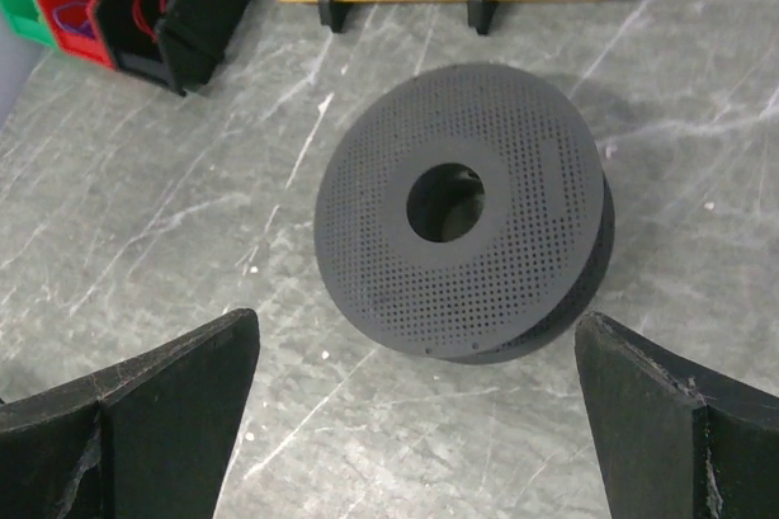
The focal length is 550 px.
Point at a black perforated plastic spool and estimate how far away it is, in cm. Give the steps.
Pixel: (462, 300)
Endpoints: (463, 65), (463, 361)
Size in pixels = 361 - 65 = 296 px
True size ≈ 19.7 cm
Depth = focal length · true size / size in pixels = 550 · 19.7 / 296 = 36.6 cm
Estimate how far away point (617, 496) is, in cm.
11.5
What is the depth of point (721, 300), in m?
0.339
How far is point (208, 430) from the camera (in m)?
0.116
